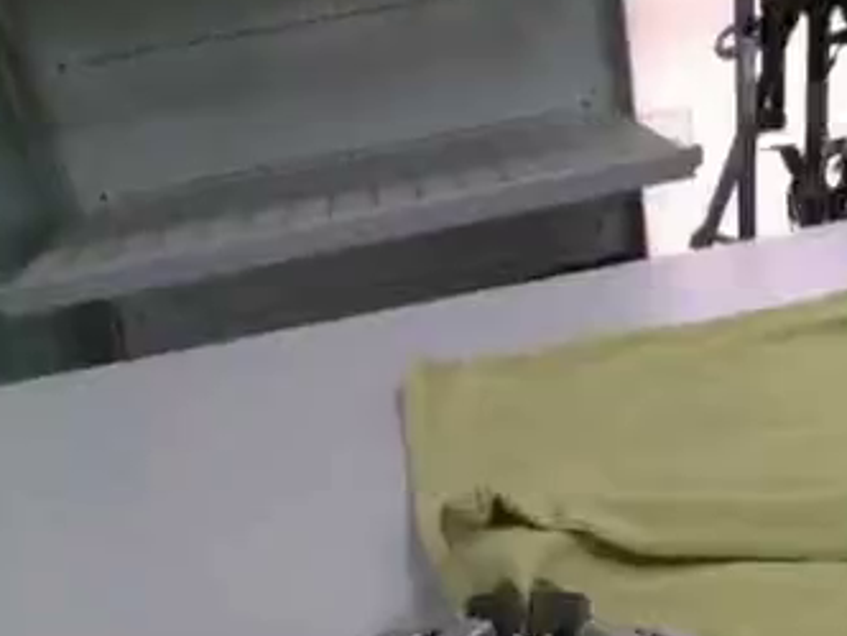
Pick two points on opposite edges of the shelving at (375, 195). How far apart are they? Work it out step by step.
Actual size ~ 87.2 cm
Endpoints: (26, 268), (663, 136)
Apparent size = sqrt((663 - 26)**2 + (268 - 136)**2) = 651 px
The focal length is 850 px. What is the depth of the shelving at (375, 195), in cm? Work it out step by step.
Distance = focal length * actual size / apparent size = 850 * 87.2 / 651 = 113.9 cm
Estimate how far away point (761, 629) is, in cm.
25.4
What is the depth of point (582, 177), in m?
1.07
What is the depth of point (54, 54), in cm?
123.3
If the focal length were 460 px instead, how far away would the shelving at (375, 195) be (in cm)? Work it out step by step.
Distance = focal length * actual size / apparent size = 460 * 87.2 / 651 = 61.6 cm
